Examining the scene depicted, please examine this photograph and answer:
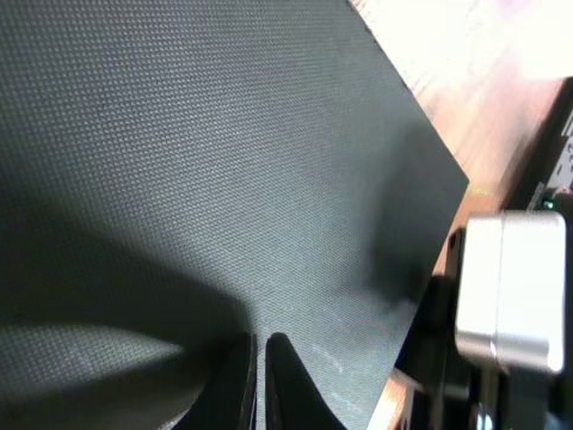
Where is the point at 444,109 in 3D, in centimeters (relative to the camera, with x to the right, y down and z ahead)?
(12.9, -8.7, 32.6)

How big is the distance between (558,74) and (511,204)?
0.183m

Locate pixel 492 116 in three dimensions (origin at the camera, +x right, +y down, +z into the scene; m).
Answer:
(0.201, -0.097, 0.394)

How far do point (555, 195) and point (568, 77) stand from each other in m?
0.193

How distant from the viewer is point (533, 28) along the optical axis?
1.389 ft

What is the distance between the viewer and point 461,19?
1.051ft

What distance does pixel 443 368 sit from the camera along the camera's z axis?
172 millimetres

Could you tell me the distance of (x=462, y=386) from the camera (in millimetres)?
167

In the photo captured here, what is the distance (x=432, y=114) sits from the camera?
0.314 meters

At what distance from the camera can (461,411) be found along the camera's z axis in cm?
16.7

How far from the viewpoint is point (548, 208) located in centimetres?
44.4

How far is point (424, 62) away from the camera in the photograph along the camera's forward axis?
0.962 ft

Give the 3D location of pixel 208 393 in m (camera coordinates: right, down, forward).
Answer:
(-0.013, 0.030, 0.063)

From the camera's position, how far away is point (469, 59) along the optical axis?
340 mm

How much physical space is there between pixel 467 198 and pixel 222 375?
0.368 meters
